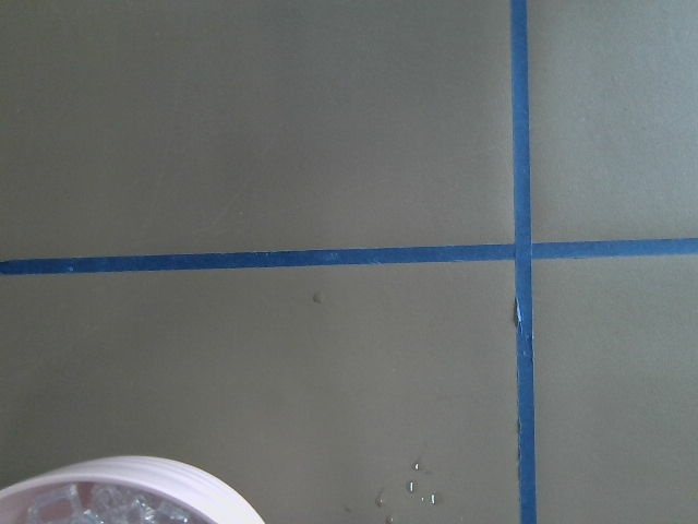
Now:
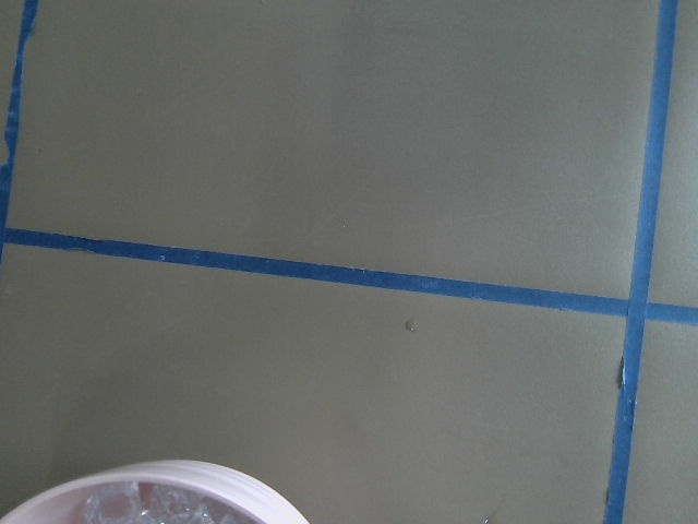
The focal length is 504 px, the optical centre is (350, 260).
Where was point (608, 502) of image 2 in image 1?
[519, 431]
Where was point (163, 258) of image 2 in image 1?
[71, 269]
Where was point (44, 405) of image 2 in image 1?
out of view
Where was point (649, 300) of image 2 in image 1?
[533, 241]
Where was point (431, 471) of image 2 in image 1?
[356, 429]
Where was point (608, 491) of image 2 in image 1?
[518, 422]
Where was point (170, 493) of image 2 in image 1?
[105, 490]
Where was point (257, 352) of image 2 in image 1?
[177, 345]
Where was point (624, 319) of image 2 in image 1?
[513, 262]
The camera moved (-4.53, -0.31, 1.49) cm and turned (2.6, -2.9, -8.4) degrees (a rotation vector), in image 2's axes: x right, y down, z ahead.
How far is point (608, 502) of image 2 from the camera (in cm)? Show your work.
In image 1: (519, 431)
Lens distortion: small
With the camera's turn undone = (519, 431) rotated by (-2.6, 2.9, 8.4) degrees = (521, 486)
Shift in x = 521 - 608 = -87 px
Pixels from centre = 521 - 350 = 171 px
Depth = (focal length × move right - pixels from centre × move ahead) / shift = (504 × (-4.53) - 171 × 1.49) / (-87) = (-2283.12 - 254.79) / (-87) = -2537.91 / (-87) = 29.2 cm
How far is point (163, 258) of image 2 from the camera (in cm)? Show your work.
In image 1: (71, 269)
Lens distortion: small
With the camera's turn undone = (71, 269) rotated by (-2.6, 2.9, 8.4) degrees = (103, 253)
Shift in x = 103 - 163 = -60 px
Pixels from centre = 103 - 350 = -247 px
Depth = (focal length × move right - pixels from centre × move ahead) / shift = (504 × (-4.53) - (-247) × 1.49) / (-60) = (-2283.12 - (-368.03)) / (-60) = -1915.09 / (-60) = 31.9 cm
